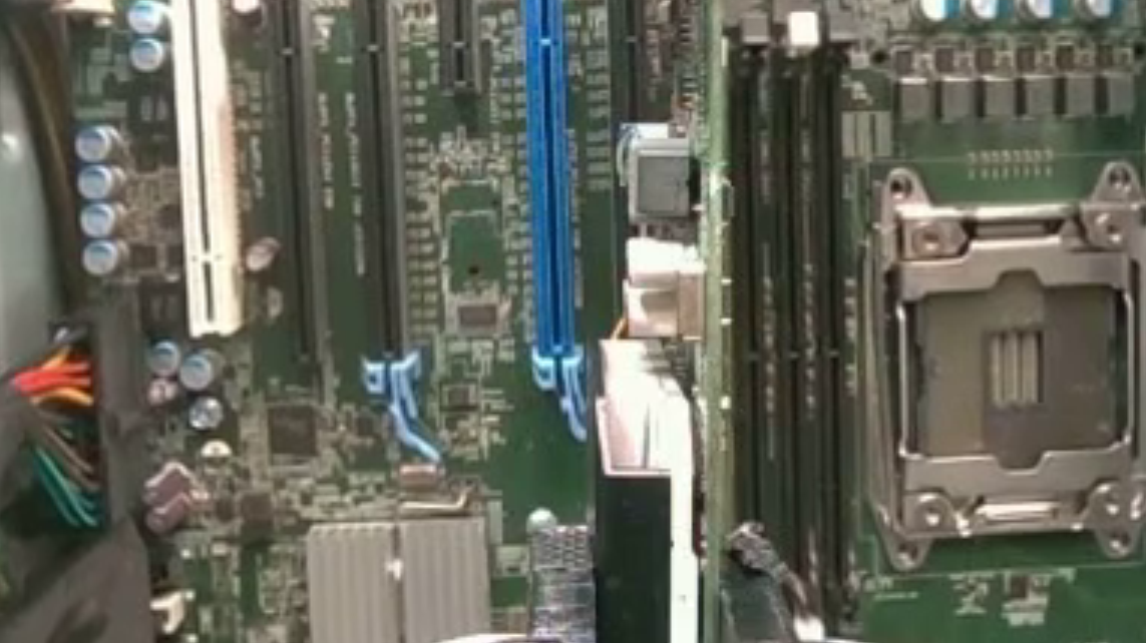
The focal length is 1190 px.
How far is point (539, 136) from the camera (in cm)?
28.8
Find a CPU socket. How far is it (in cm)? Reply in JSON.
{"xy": [1009, 374], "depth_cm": 30.0}
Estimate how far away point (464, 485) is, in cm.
29.5
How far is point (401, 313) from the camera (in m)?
0.290
